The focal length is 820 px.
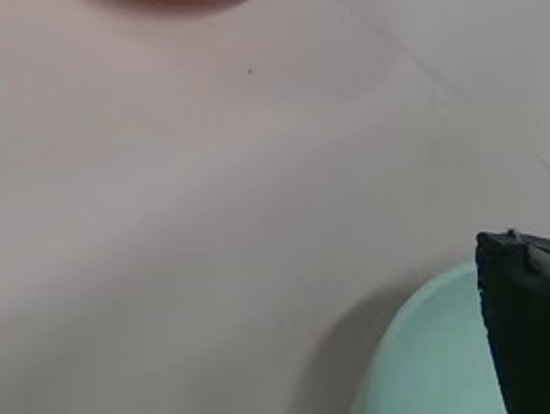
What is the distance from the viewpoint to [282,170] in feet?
1.02

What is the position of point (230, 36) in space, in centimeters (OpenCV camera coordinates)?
(-1.9, -7.2, 34.4)

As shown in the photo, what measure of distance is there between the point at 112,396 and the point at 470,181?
0.18 metres

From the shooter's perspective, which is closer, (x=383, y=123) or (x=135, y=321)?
(x=135, y=321)

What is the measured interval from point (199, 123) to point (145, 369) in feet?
0.34

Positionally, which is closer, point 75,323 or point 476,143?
point 75,323

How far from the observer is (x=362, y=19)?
1.266 feet

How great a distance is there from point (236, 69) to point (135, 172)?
0.07 m

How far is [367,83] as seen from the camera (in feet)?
1.18

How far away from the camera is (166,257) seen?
0.27 metres

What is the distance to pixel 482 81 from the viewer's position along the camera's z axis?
1.287 ft

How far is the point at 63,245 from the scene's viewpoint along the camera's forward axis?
0.26 meters

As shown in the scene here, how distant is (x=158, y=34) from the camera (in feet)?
1.08

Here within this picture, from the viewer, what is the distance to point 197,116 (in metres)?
0.31

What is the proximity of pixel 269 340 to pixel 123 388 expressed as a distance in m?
0.05

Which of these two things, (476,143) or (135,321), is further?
(476,143)

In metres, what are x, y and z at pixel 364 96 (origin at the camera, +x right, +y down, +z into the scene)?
(0.037, -0.047, 0.355)

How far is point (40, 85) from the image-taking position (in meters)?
0.29

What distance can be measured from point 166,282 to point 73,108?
76 millimetres

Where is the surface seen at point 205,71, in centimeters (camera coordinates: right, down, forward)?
(-2.8, -5.4, 32.6)

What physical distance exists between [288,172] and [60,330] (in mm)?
113
